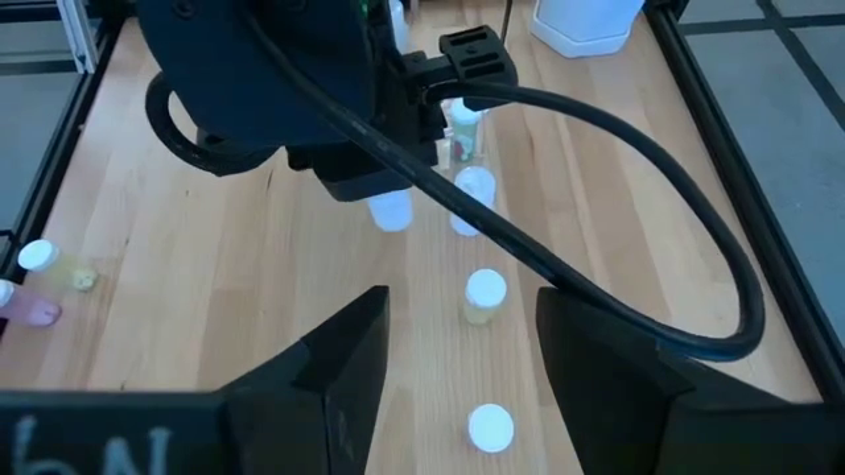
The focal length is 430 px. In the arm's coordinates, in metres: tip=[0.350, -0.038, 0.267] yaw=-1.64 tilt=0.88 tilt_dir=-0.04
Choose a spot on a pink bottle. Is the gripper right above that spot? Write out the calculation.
Pink bottle: at (28, 309)
Where the gripper would land: (445, 418)
Offset right in the picture ≈ -0.361 m
Offset up in the picture ≈ 0.086 m
Picture right, in the arm's axes = (cos(yaw), sin(yaw)) = (cos(-1.64), sin(-1.64)) = (-0.069, -0.998)
Picture up, in the arm's axes = (-sin(yaw), cos(yaw)) = (0.998, -0.069)
Move = offset right · picture right + offset up · picture up = -0.361 · (-0.069, -0.998) + 0.086 · (0.998, -0.069) = (0.111, 0.354) m
Goal = tip + move = (0.350, -0.038) + (0.111, 0.354) = (0.461, 0.316) m
Distance to move = √(0.111² + 0.354²) = 0.371 m
Lined up (within 0.02 m)? 0.371 ≥ 0.02, so no
